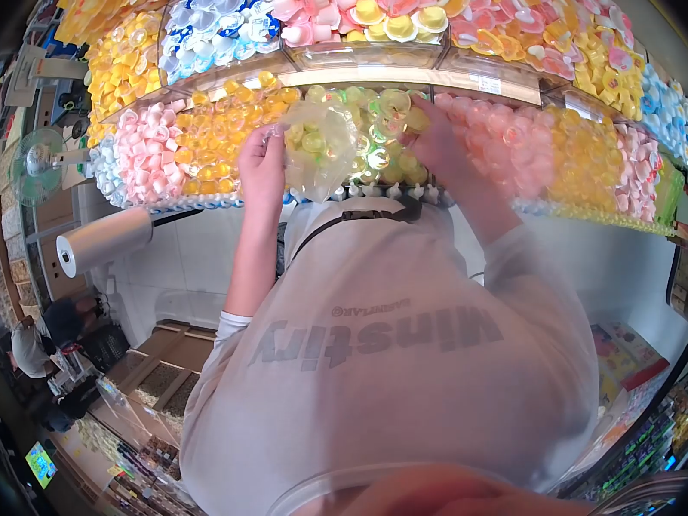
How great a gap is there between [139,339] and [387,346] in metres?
2.575

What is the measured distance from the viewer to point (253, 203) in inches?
12.80

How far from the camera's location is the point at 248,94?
1.605ft

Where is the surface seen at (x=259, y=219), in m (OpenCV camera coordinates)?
(-0.111, -0.051, 0.333)

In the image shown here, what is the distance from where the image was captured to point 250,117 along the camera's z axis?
504 millimetres

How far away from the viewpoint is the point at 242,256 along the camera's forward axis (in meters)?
0.354

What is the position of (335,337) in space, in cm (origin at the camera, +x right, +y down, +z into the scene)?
(-0.7, 7.2, 23.6)

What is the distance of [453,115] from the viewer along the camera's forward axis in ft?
1.666

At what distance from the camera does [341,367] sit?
8.29 inches

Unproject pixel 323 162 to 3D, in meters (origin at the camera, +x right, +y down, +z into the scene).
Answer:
(-0.043, -0.204, 0.538)

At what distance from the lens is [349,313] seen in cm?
25.9

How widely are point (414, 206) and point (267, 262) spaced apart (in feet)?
0.873

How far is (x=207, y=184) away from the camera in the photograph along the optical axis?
56.4 cm

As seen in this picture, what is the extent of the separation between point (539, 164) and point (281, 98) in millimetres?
595

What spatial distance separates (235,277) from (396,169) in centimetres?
40.8

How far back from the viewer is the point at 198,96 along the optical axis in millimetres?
515

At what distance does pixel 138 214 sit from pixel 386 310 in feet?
2.191

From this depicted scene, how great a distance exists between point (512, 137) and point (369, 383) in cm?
50.2
